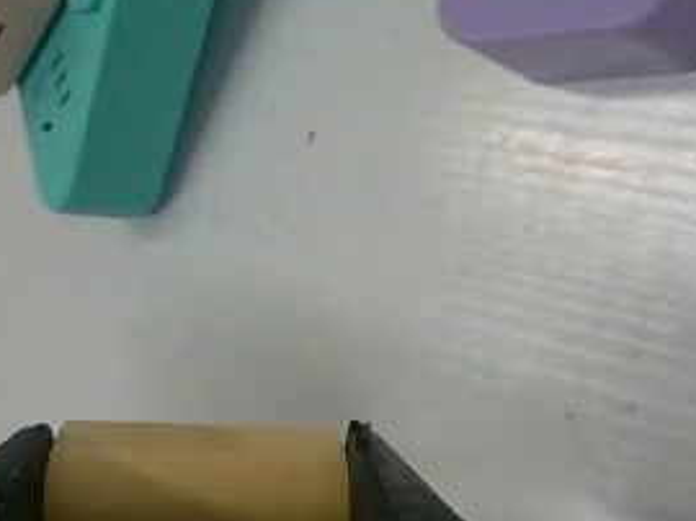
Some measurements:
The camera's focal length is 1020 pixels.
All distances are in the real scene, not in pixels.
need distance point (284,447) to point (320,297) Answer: 12.4 cm
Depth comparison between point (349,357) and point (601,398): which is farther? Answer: point (349,357)
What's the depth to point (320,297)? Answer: 26.4 cm
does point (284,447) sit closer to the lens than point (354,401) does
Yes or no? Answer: yes
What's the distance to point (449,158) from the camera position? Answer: 24.4 cm
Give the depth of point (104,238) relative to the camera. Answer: 32.5 cm
